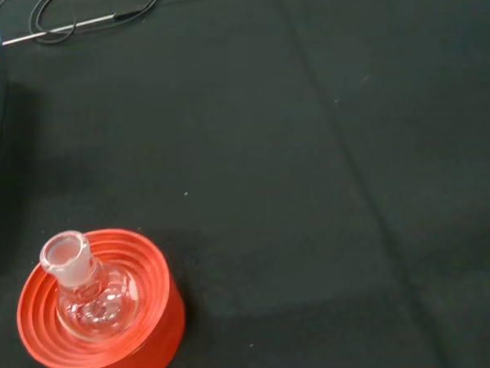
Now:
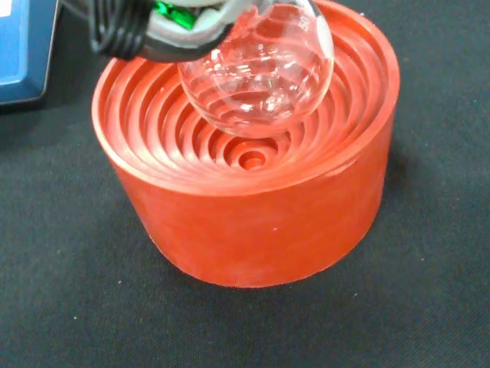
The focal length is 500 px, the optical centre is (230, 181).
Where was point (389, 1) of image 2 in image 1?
[202, 182]
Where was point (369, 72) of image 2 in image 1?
[159, 283]
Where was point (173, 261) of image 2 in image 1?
out of view
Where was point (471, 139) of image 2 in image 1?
[233, 288]
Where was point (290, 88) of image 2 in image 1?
[117, 301]
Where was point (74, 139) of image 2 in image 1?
[9, 304]
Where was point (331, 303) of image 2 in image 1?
out of view
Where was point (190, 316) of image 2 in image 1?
out of view
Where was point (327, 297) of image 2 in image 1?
out of view
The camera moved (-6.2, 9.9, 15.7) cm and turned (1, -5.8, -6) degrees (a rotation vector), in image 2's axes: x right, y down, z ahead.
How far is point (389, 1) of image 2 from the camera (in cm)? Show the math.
In image 1: (202, 182)
Lens distortion: small
Corrected for the turn = (202, 182) rotated by (-1, 5.8, 6) degrees = (252, 190)
Shift in y = 190 - 1 = 189 px
Pixels from centre = 190 - 181 = 9 px
Depth = (focal length * move down - pixels from centre * move ahead) / shift = (500 * 9.9 - 9 * 15.7) / 189 = (4950 - 141.3) / 189 = 4808.7 / 189 = 25.4 cm
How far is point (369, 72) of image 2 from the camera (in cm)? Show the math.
In image 1: (159, 283)
Lens distortion: small
Corrected for the turn = (159, 283) rotated by (-1, 5.8, 6) degrees = (199, 286)
Shift in y = 286 - 72 = 214 px
Pixels from centre = 286 - 181 = 105 px
Depth = (focal length * move down - pixels from centre * move ahead) / shift = (500 * 9.9 - 105 * 15.7) / 214 = (4950 - 1648.5) / 214 = 3301.5 / 214 = 15.4 cm
